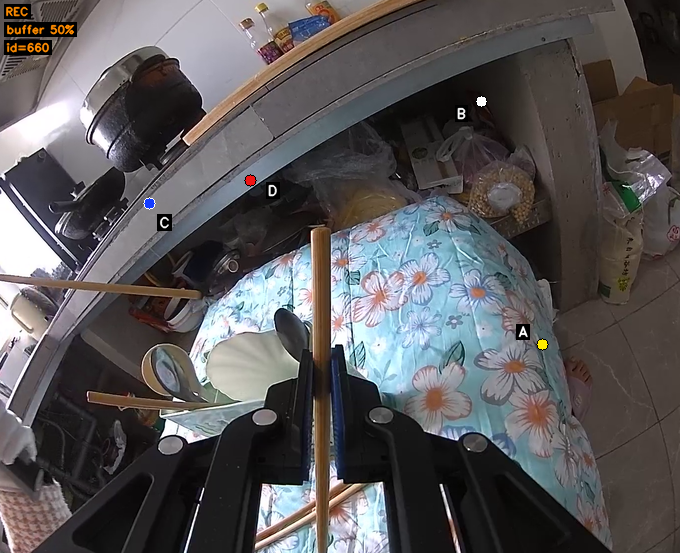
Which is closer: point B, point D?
Point D
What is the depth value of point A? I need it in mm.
About 276 mm
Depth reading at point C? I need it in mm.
About 423 mm
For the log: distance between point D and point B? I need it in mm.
About 565 mm
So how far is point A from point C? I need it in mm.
About 589 mm
